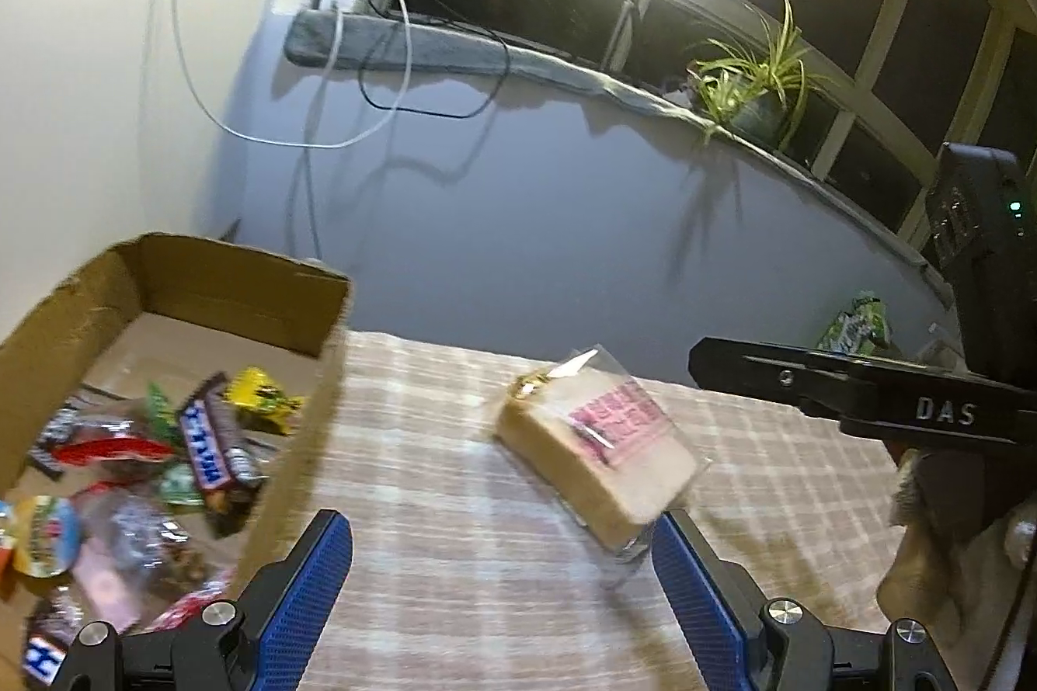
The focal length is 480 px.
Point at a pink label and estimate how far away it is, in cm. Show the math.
Pixel: (617, 424)
Opposite edges: (600, 396), (637, 451)
Size in the image = √((637 − 600)² + (451 − 396)²) = 66 px
Physical size ≈ 3.7 cm
Depth = focal length × physical size / size in the image = 480 × 3.7 / 66 = 26.9 cm
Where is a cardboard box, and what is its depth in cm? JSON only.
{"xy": [168, 308], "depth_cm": 25.9}
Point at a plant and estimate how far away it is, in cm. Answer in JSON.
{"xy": [733, 81], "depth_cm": 53.6}
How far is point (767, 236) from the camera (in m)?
0.717
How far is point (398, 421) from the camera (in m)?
0.268
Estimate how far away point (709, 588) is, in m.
0.081
